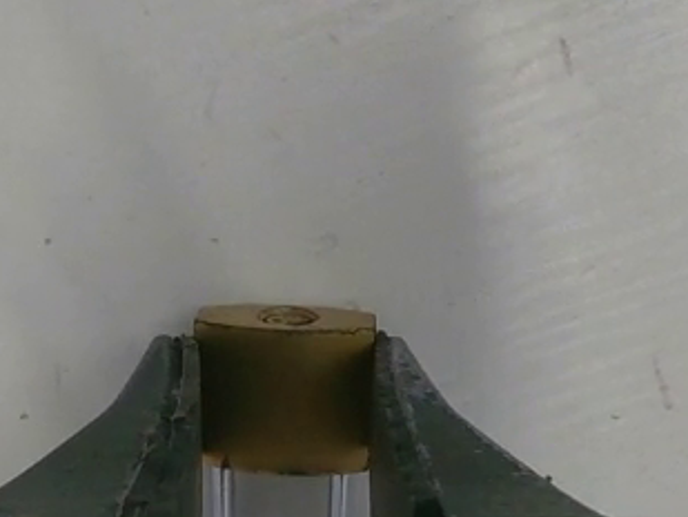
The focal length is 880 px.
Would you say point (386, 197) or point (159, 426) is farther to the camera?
point (386, 197)

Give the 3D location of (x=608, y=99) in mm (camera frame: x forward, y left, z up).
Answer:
(143, -42, 26)

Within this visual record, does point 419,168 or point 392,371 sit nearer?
point 392,371

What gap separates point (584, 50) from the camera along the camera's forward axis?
0.463 feet

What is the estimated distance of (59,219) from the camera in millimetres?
149

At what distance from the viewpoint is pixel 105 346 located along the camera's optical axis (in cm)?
15.3

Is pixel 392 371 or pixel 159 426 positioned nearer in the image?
pixel 159 426

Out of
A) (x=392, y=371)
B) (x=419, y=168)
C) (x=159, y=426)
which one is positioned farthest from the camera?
(x=419, y=168)

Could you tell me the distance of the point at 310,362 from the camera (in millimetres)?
137

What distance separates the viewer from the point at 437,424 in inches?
4.09

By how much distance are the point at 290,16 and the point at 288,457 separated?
71mm

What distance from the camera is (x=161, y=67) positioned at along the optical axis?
0.143 m

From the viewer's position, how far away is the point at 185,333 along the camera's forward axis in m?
0.152

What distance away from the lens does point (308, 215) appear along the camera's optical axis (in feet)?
0.484

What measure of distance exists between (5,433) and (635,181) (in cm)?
11.9

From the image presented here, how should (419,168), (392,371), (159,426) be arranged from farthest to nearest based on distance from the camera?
(419,168) → (392,371) → (159,426)

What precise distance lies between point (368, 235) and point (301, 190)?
0.044ft

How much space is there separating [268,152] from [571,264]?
54mm

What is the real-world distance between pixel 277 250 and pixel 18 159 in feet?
0.154

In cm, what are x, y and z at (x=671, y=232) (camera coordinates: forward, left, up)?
(14.7, -5.4, 0.4)

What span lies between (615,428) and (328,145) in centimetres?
7.0

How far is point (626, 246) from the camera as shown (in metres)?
0.147

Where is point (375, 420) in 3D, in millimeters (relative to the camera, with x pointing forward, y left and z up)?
(120, -4, -22)
